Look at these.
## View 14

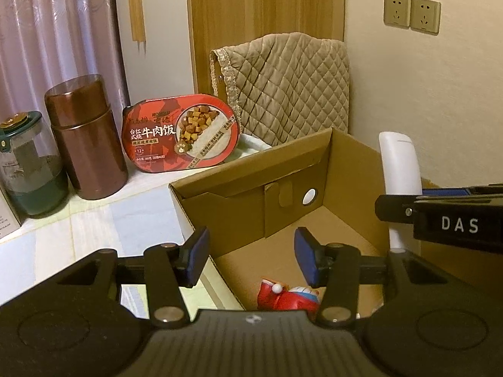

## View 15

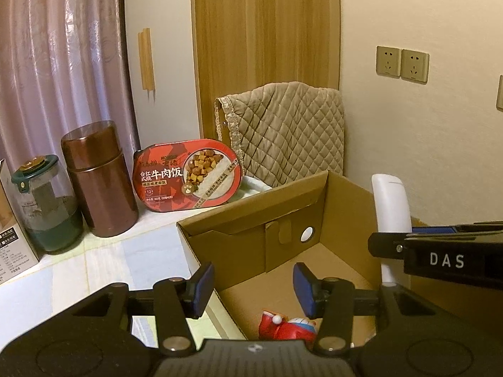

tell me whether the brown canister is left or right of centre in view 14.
left

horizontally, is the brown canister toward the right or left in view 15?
left

